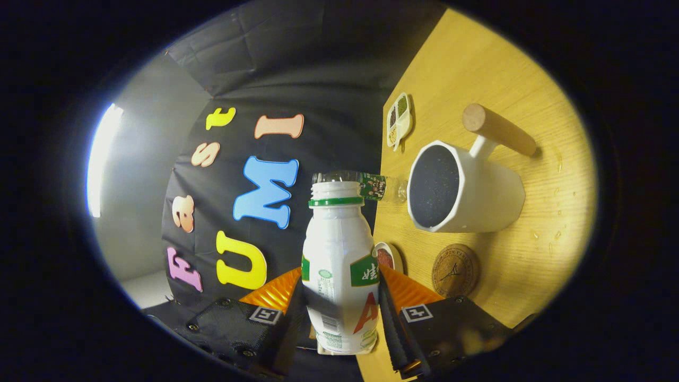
3D dist the round brown coaster at pixel (454, 271) to the white juice bottle at pixel (340, 265): 15.4 cm
depth reading for the white cup at pixel (477, 196): 7.5 cm
the round brown coaster at pixel (454, 271) camera depth: 15.6 cm
the white juice bottle at pixel (340, 265) depth: 9.5 cm
lens-to-point at (368, 241) distance: 10.7 cm
the point at (361, 246) / the white cup at pixel (477, 196) distance: 7.6 cm
distance from camera to the small round dish at pixel (389, 257): 31.3 cm
farthest of the point at (361, 246) and the point at (229, 183): the point at (229, 183)
